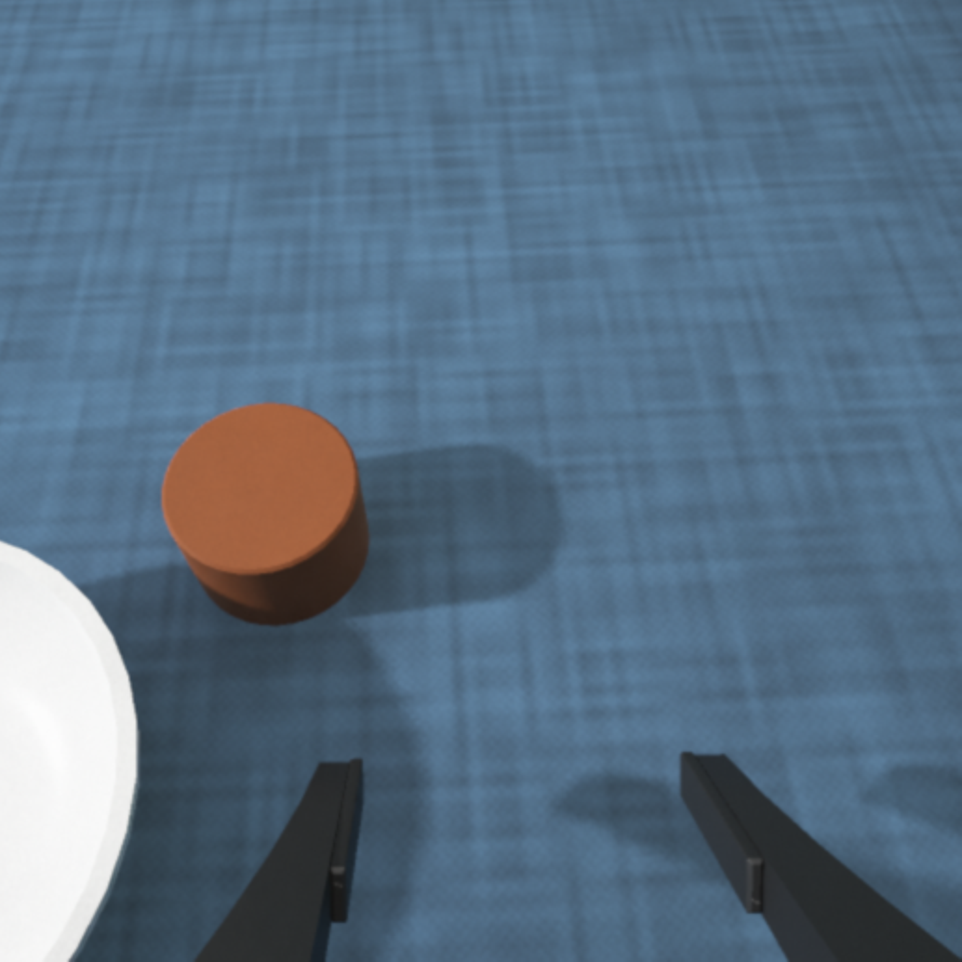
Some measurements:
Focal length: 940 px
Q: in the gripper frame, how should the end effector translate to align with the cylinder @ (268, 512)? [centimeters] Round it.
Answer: 4 to the left / 4 up
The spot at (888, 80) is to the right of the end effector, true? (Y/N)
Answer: Y
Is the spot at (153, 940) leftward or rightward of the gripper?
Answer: left
